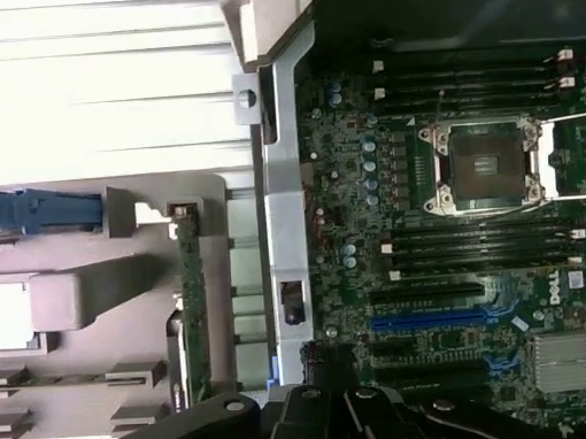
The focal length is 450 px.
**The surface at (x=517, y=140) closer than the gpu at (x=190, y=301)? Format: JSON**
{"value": false}

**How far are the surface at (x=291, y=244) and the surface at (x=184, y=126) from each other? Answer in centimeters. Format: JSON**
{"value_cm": 21.1}

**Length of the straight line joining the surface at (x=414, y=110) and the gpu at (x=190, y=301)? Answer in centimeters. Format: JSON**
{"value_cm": 21.9}

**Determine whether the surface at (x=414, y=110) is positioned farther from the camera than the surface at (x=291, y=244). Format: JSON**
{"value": true}

